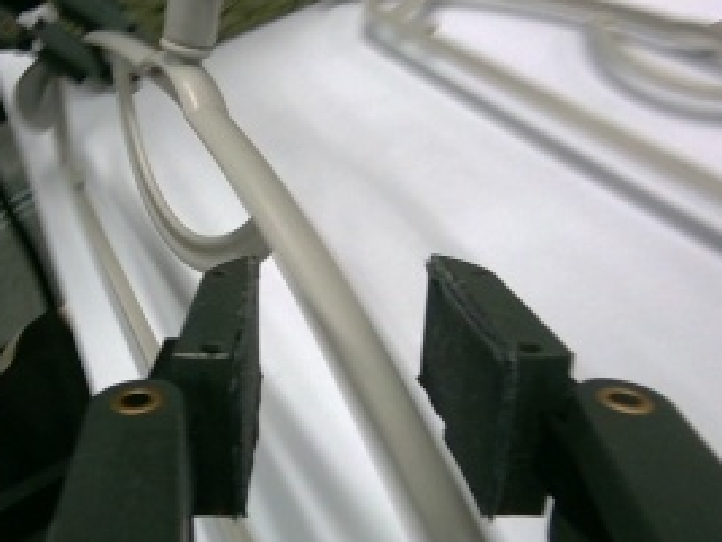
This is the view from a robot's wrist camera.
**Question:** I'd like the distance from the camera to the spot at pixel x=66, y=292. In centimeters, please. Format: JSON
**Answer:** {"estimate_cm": 27.1}

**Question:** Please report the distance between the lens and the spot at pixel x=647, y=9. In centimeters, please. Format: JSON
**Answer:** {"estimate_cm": 35.3}

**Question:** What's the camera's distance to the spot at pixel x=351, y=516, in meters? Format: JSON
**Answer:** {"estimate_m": 0.198}

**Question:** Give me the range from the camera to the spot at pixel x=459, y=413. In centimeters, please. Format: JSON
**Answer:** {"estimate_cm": 9.1}

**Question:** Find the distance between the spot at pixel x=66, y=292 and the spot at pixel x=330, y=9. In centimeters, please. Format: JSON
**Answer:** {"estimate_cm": 26.1}

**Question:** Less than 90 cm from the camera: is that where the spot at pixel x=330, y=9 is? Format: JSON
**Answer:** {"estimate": true}

